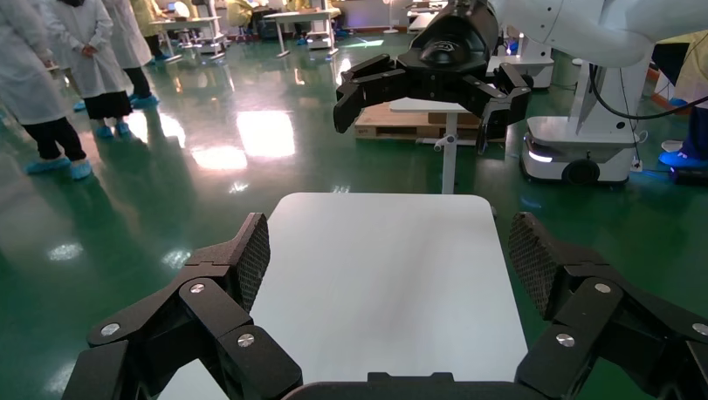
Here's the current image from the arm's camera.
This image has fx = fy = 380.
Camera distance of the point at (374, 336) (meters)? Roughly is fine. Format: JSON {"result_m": 0.65}
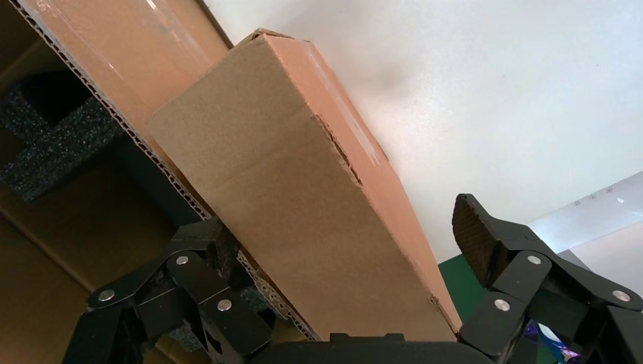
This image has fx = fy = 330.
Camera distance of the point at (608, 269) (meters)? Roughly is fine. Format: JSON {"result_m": 0.47}
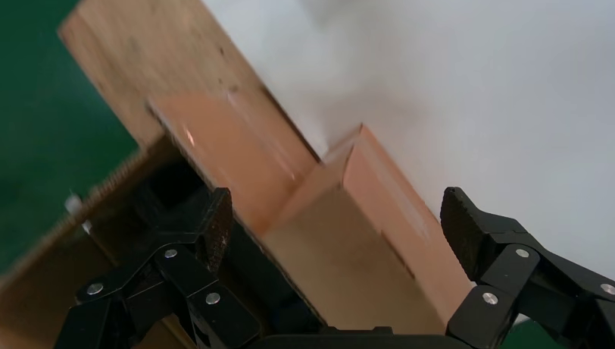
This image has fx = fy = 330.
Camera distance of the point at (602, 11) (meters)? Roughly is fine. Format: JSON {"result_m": 0.32}
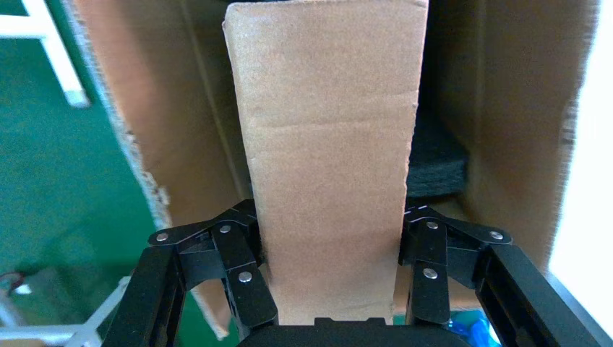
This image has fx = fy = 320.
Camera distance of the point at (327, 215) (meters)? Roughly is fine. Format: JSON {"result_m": 0.12}
